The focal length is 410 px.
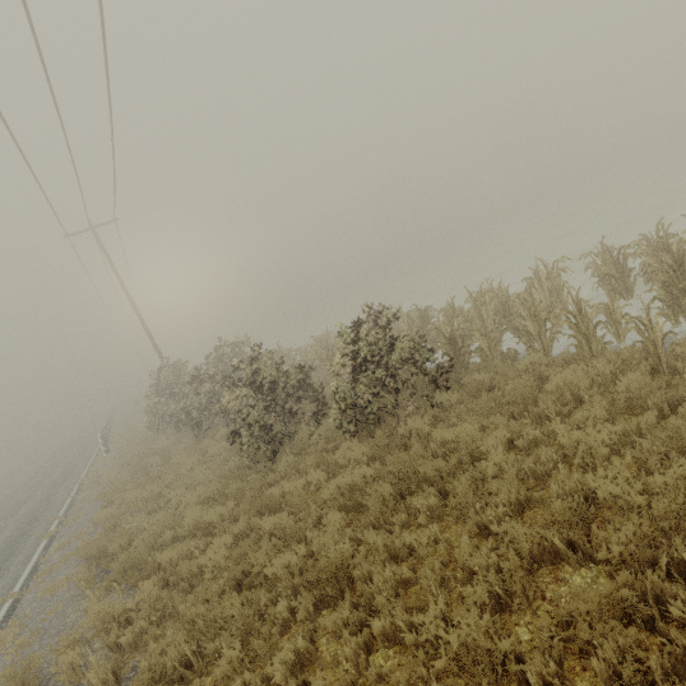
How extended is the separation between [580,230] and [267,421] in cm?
2319

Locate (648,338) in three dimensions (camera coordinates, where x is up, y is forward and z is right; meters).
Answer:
(0.05, 6.82, 4.99)

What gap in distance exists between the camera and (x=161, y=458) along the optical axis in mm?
15634

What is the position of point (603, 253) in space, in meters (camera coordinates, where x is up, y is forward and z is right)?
(2.29, 10.87, 6.74)

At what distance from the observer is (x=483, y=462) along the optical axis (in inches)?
234

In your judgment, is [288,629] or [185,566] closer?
[288,629]

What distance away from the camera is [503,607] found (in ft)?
13.8

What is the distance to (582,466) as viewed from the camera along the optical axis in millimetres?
5354

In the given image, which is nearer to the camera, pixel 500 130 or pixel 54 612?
pixel 54 612

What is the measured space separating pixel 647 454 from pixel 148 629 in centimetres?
741

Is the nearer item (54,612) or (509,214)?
(54,612)

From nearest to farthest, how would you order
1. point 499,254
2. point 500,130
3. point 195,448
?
point 195,448 → point 499,254 → point 500,130

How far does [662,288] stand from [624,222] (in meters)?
16.0

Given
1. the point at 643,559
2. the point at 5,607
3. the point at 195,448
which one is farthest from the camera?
the point at 195,448

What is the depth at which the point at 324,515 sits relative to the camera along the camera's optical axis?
6.59 meters

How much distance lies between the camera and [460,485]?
565 cm

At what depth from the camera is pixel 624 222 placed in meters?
21.2

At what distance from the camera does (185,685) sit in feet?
16.7

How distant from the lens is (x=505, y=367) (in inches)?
366

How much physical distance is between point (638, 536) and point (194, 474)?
11.7 metres

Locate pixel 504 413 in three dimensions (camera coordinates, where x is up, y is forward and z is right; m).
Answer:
(-1.35, 7.67, 3.01)
